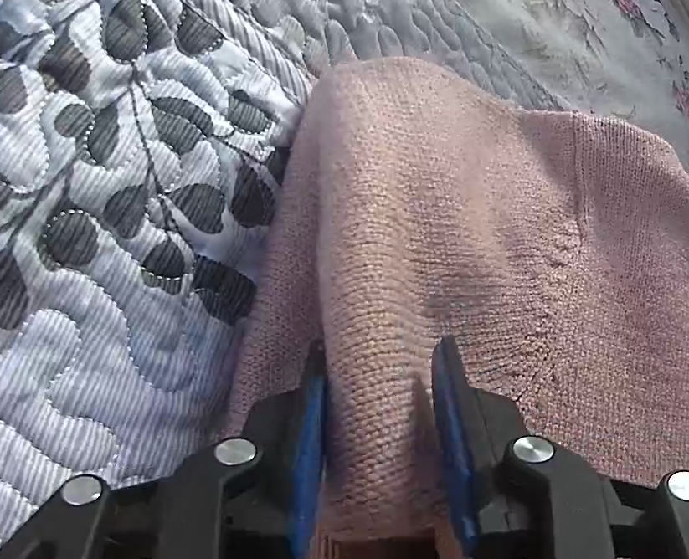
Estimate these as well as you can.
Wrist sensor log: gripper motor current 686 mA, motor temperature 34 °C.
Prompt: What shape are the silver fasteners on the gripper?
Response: They are round, like small flat discs.

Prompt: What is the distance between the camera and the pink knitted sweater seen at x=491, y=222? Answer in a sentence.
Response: In camera coordinates, the pink knitted sweater seen at x=491, y=222 has a depth of 6.6 inches.

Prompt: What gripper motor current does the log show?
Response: 686 mA

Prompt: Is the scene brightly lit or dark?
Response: It is brightly lit, with strong light falling across the fabrics.

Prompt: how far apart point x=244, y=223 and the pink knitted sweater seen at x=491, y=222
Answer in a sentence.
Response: Point x=244, y=223 and the pink knitted sweater seen at x=491, y=222 sit about 3.4 inches from each other.

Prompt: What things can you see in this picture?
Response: I can see a pink knitted garment, a quilted cover with a leaf pattern, some pale floral fabric and a black gripper with blue pads.

